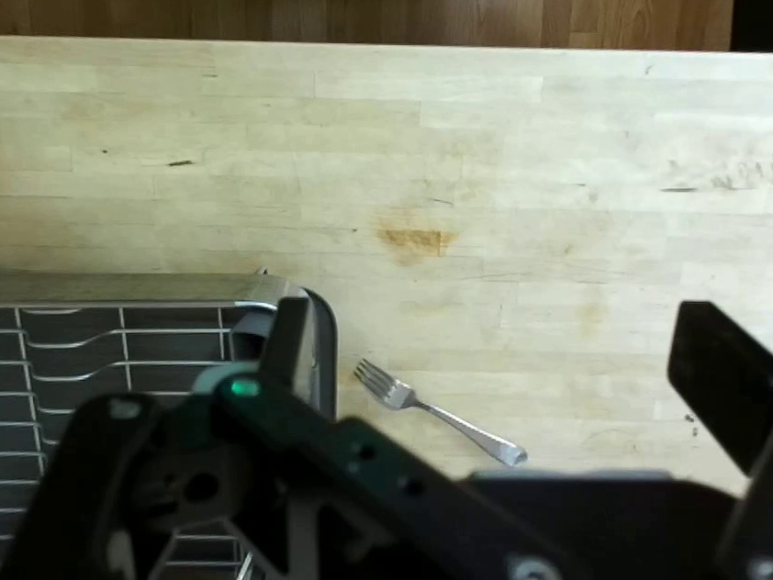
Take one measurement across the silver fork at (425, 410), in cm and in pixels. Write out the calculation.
Actual size: about 19.1 cm
Opposite edges: (355, 371), (519, 463)
Apparent size = sqrt((519 - 355)^2 + (463 - 371)^2) = 188 px
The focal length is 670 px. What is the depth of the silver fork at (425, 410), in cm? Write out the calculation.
Distance from the camera = focal length * actual size / apparent size = 670 * 19.1 / 188 = 68.1 cm
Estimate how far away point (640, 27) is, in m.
1.41
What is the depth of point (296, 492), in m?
0.09
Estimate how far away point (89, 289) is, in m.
0.53
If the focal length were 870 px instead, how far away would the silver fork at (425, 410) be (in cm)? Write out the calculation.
Distance from the camera = focal length * actual size / apparent size = 870 * 19.1 / 188 = 88.4 cm
